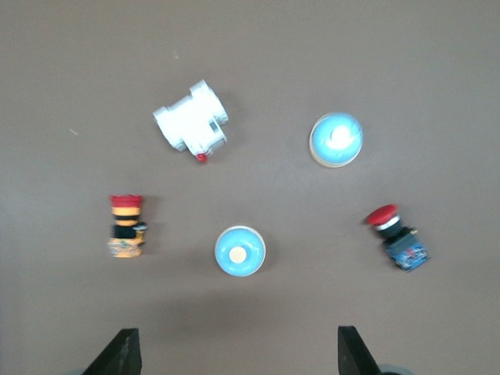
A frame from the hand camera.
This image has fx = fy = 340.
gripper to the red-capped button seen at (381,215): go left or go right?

right

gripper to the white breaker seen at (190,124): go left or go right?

left

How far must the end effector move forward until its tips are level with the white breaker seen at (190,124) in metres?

0.253

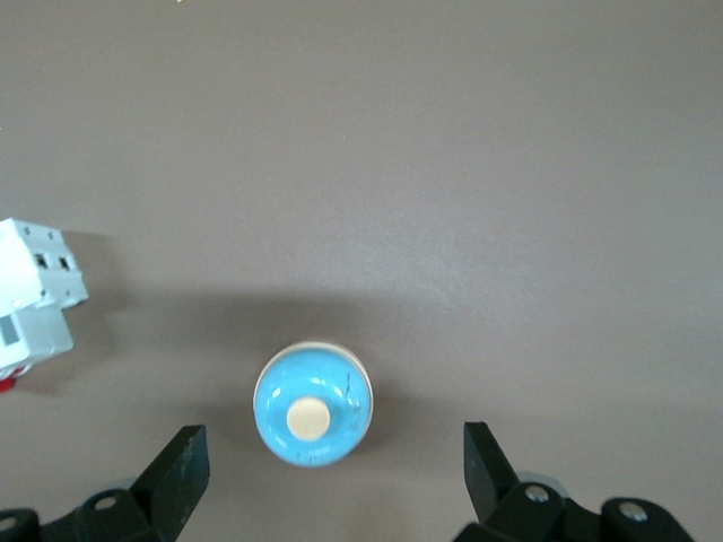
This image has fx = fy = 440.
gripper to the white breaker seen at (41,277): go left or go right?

left

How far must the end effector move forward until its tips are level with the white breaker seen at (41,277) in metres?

0.054

